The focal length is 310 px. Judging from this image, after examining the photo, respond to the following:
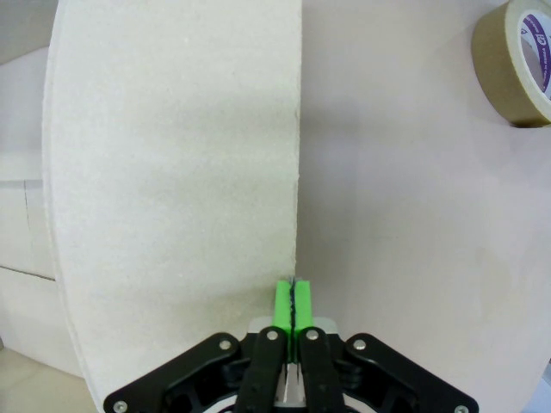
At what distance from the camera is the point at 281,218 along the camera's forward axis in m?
0.137

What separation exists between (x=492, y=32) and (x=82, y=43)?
263 mm

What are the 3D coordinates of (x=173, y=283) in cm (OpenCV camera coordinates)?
(-4.8, 3.2, 13.6)

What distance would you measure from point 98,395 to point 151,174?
0.142 m

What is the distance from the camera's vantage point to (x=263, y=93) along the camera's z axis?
122mm

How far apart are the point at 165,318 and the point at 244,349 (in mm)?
60

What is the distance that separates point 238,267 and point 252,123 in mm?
64

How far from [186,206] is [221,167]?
0.075ft

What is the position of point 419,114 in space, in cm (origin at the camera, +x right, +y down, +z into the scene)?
(10.8, -7.4, 20.5)

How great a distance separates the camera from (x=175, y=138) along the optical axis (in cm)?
12.2

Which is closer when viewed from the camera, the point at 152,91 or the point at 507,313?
the point at 152,91

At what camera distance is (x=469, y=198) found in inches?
8.46

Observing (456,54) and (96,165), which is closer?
(96,165)

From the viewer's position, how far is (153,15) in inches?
4.19

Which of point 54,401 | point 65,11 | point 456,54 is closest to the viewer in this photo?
point 65,11

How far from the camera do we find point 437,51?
19.4 cm

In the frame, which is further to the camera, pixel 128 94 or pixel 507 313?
pixel 507 313

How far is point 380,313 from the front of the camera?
236 millimetres

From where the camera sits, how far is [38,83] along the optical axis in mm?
200

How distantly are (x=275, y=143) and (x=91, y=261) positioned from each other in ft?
0.333

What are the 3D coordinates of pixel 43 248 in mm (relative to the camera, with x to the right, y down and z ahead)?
(-219, 32, 231)

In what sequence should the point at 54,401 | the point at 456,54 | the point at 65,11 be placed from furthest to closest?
1. the point at 54,401
2. the point at 456,54
3. the point at 65,11

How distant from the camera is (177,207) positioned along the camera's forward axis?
0.129 m
